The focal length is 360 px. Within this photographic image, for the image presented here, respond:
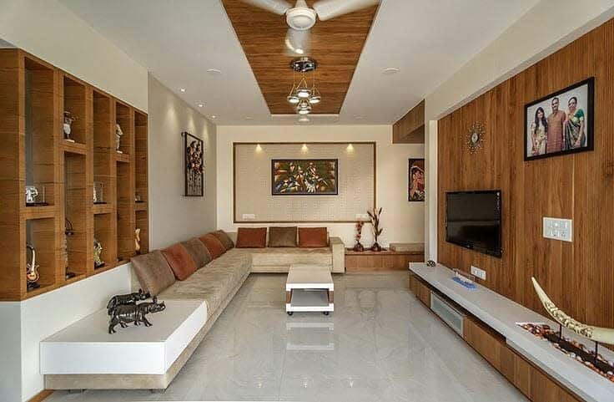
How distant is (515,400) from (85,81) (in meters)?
4.28

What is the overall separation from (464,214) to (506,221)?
0.78m

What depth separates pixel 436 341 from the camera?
3.66 metres

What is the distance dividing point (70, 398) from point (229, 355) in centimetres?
123

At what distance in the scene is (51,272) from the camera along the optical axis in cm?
279

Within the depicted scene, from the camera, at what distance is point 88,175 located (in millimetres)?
3229

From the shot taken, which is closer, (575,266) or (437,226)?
(575,266)

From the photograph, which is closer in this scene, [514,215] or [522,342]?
[522,342]

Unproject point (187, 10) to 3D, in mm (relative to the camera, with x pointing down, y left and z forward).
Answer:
(-1512, 951, 2887)

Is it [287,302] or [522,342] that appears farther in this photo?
[287,302]

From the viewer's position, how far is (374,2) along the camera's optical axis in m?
2.74

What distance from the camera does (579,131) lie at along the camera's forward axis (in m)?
2.56

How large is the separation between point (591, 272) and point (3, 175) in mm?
4051

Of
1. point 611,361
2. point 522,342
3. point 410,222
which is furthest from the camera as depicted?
point 410,222

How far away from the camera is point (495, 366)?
9.79 feet

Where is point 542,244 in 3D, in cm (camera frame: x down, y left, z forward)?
(36, -194, 298)

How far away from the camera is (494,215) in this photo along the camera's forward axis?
11.9ft

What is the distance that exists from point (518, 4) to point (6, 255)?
13.6ft

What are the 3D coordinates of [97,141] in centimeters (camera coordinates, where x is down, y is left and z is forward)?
(-59, 209, 361)

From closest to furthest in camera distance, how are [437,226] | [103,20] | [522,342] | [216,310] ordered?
[522,342] < [103,20] < [216,310] < [437,226]

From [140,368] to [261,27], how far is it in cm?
289

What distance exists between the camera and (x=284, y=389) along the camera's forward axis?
2.75 meters

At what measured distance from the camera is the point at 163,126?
492 cm
